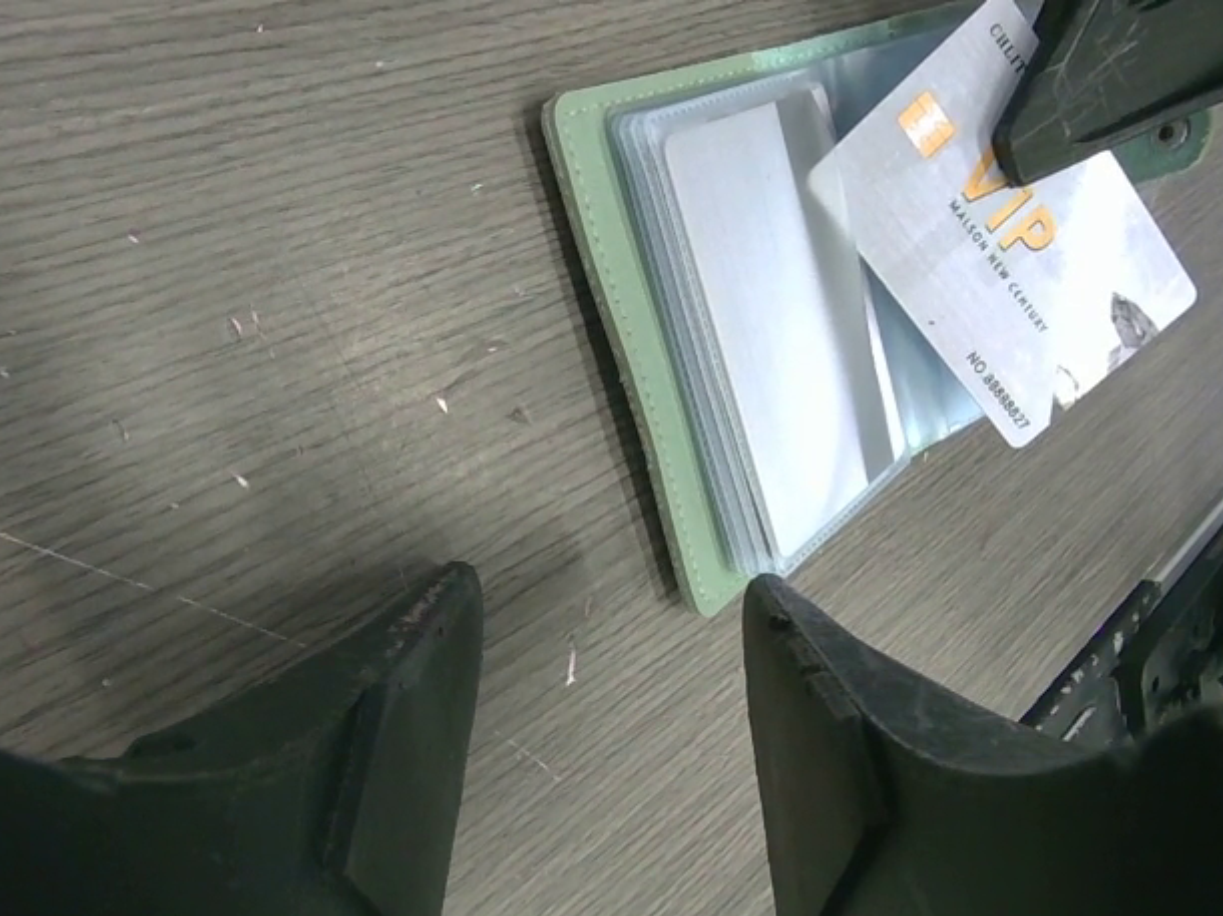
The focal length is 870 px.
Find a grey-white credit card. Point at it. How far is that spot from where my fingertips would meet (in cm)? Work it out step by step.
Where the fingertips would meet: at (608, 590), depth ≈ 14.9 cm
Grey-white credit card: at (1001, 261), depth ≈ 19.2 cm
Forward = object depth - fingertip depth = 19.2 - 14.9 = 4.3 cm
Right of the fingertips ≈ 8.7 cm
Down from the fingertips ≈ -6.8 cm
Distance = √(forward² + right² + down²) = √(4.3² + 8.7² + (-6.8)²) = 11.8 cm
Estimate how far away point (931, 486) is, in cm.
23.9
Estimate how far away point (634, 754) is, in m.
0.18
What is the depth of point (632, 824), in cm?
18.3
